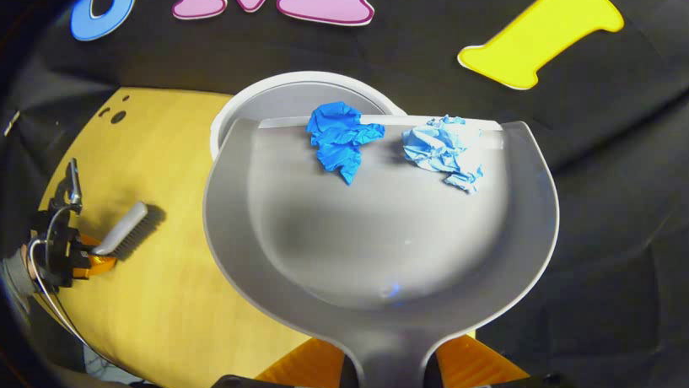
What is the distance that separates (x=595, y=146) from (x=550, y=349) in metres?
0.789

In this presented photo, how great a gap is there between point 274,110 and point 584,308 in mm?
933

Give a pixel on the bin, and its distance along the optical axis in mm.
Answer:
[241,109], 309 mm

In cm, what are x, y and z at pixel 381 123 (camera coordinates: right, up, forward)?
(2.5, 5.5, 18.0)

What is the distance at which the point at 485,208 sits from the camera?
15.4cm

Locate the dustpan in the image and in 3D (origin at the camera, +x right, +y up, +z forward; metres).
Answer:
(384,230), at (0.025, -0.026, 0.164)

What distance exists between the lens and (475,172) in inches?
6.32

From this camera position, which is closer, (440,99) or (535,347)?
(440,99)

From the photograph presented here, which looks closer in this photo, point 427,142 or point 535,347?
point 427,142

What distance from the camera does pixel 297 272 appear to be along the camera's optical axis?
0.156m

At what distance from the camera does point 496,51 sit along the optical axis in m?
0.287

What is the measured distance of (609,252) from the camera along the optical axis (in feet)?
1.330

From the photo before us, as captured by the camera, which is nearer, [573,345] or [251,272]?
[251,272]

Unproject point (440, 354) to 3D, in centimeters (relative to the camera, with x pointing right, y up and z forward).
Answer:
(3.8, -7.7, 9.0)

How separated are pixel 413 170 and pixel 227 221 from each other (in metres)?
0.122

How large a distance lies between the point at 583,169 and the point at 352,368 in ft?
2.254

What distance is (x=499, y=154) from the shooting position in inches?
6.49

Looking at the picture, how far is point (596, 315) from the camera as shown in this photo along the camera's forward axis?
426 mm

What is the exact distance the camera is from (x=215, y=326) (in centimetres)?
35.5
